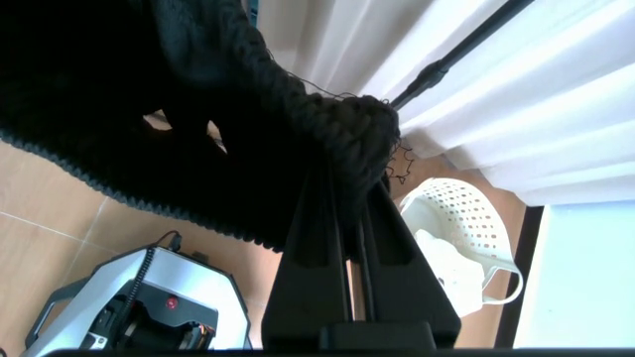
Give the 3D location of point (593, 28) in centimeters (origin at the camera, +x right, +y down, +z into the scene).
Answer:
(51.2, -28.1, 59.1)

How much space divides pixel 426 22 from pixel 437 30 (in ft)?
0.21

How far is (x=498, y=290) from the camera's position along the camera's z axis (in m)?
1.40

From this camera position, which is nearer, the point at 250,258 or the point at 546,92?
the point at 546,92

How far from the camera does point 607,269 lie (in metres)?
1.08

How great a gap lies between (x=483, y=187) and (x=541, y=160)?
1.168ft

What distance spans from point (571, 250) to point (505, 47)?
96.0 cm

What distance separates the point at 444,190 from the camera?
1.18 metres

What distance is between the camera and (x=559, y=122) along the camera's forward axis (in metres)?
0.87

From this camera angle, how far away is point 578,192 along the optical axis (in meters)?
1.20

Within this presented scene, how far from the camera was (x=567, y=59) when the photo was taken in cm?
68.3

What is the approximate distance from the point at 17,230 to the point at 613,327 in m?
1.91

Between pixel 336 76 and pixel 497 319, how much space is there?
121.9 cm

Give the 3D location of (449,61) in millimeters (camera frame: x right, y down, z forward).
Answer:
(199, -176, 479)

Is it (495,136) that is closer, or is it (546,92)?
(546,92)

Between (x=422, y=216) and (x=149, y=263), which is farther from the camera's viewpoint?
(x=422, y=216)

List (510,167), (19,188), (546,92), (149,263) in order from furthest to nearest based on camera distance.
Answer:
(510,167) > (19,188) > (149,263) > (546,92)

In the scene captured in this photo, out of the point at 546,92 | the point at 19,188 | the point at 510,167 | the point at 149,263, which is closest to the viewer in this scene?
the point at 546,92

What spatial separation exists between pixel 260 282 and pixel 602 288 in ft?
3.83

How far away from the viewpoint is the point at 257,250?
3.961 ft

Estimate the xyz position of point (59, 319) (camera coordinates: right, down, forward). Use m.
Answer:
(-0.673, 0.364, 0.838)

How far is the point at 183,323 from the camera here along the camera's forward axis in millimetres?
889

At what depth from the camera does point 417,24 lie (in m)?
0.69
